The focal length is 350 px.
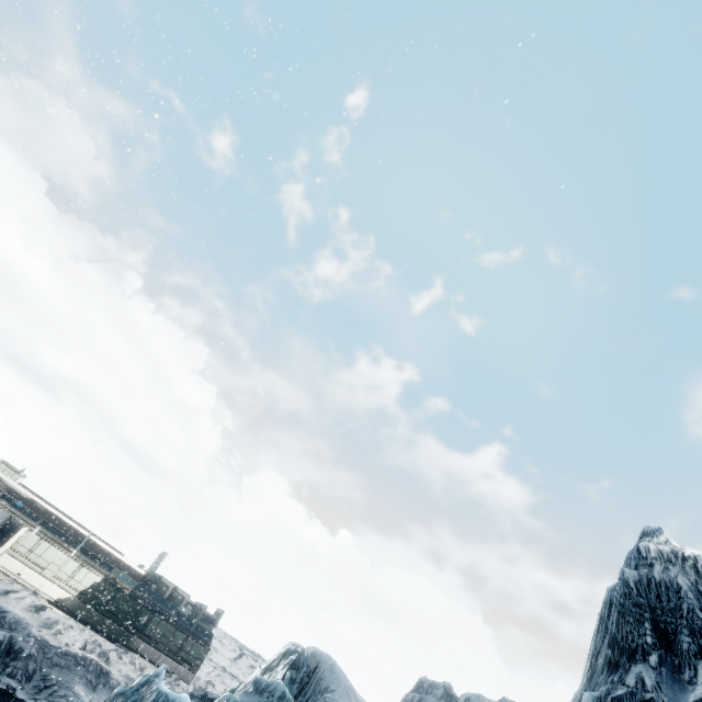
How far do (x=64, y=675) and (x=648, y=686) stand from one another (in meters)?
24.1

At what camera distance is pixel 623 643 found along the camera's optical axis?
1602cm

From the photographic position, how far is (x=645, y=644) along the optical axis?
1538cm

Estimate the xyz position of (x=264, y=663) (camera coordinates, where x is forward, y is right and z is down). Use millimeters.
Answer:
(8508, -2087, 7564)

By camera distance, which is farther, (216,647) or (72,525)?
(216,647)

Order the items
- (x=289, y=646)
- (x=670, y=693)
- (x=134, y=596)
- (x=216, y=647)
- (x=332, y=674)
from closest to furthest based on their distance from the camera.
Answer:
1. (x=332, y=674)
2. (x=289, y=646)
3. (x=670, y=693)
4. (x=134, y=596)
5. (x=216, y=647)

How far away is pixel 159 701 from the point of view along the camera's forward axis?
8.23 metres

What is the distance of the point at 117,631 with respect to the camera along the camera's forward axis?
2798 centimetres

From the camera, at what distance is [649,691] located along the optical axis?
1369cm

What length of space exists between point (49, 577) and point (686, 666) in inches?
1540

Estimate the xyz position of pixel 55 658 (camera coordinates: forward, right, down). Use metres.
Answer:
(15.37, -12.94, 13.47)

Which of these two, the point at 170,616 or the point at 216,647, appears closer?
the point at 170,616

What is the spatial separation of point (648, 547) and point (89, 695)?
28.5 meters

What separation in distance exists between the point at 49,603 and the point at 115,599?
4.30m

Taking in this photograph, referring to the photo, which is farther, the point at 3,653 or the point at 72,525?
the point at 72,525

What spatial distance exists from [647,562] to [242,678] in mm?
46094

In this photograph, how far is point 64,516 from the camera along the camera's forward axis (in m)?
31.7

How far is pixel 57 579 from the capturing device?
2716 centimetres

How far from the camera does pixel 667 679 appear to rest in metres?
13.9

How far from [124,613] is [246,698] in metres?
31.7

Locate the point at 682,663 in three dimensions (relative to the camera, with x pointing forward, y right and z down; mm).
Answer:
(14344, 13559, 12752)

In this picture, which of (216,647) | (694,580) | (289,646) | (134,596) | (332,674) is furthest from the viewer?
(216,647)

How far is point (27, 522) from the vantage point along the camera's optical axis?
27734 mm
